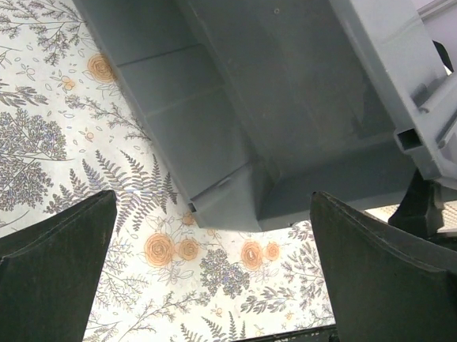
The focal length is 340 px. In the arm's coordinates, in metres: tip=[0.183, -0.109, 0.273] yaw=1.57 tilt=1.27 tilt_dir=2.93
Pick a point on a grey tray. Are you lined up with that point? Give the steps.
Grey tray: pixel (297, 100)
Spot straight below the gripper: (75, 241)
Error right in the picture ≈ 0.203 m
Error up in the picture ≈ 0.166 m
Picture right, in the arm's axes = (cos(yaw), sin(yaw)) = (cos(1.57), sin(1.57)) = (0.001, 1.000)
Picture up, in the arm's axes = (-sin(yaw), cos(yaw)) = (-1.000, 0.001)
Move = error right * picture right + error up * picture up = 0.203 * (0.001, 1.000) + 0.166 * (-1.000, 0.001) = (-0.166, 0.203) m
Goal = tip + move = (0.183, -0.109) + (-0.166, 0.203) = (0.017, 0.094) m
Distance to move = sqrt((-0.166)^2 + 0.203^2) = 0.262 m
Lined up (within 0.02 m)? 0.262 >= 0.02, so no
